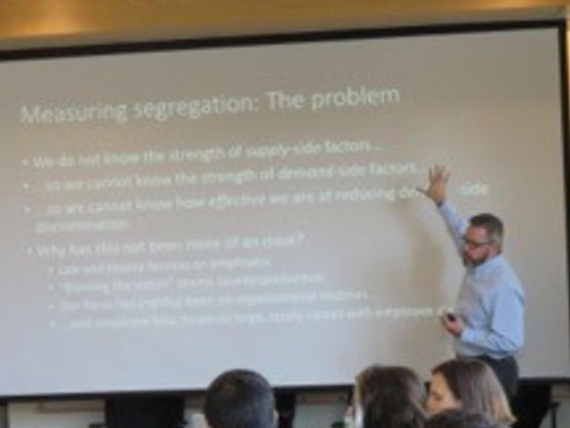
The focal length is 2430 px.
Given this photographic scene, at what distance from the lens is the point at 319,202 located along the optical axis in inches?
493

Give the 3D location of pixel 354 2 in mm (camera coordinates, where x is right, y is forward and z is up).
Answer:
(344, 12011, 1046)

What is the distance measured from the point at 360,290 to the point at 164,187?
1.17 metres

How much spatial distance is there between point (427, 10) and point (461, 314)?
1.49 metres

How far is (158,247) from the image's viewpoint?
12.8m

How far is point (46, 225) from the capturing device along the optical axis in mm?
12910

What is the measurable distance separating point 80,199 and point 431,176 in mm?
1913

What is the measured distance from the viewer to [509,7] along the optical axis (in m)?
11.8

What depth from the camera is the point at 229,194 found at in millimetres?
12649

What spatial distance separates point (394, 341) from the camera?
12477mm

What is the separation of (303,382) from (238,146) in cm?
127

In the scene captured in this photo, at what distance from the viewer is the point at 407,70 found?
485 inches

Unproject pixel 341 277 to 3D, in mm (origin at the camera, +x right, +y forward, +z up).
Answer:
(293, 12500, -324)

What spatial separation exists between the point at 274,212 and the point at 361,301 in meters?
0.65

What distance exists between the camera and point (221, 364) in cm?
1270

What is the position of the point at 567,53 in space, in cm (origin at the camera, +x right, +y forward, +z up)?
(143, 1231, 81)

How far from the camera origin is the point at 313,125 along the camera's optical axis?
12482 mm

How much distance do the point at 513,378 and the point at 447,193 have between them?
1239 millimetres
